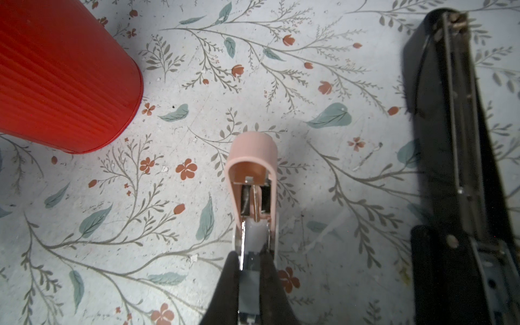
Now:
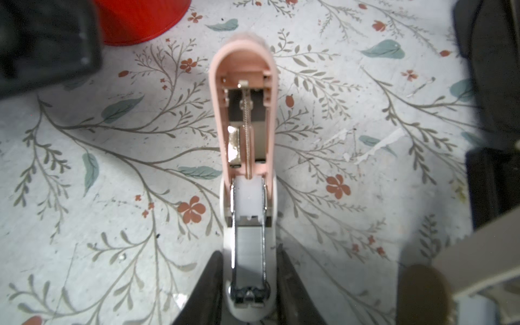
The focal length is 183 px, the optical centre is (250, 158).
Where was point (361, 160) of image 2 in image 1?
[309, 249]
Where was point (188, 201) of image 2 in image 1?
[159, 309]
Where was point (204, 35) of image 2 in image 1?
[158, 128]
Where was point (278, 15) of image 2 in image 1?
[225, 92]
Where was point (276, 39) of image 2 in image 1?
[225, 122]
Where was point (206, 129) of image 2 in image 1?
[168, 233]
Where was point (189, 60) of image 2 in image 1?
[147, 159]
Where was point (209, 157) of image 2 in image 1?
[173, 262]
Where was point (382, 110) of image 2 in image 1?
[328, 190]
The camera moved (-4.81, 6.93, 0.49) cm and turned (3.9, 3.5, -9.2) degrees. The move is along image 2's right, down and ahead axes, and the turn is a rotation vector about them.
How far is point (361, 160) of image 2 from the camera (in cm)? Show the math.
In image 1: (309, 249)
Lens distortion: small, but non-square pixels can throw off triangulation
Depth ≈ 11.5 cm
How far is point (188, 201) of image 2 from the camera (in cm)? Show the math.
In image 1: (159, 309)
Lens distortion: small, but non-square pixels can throw off triangulation
Depth ≈ 10.9 cm
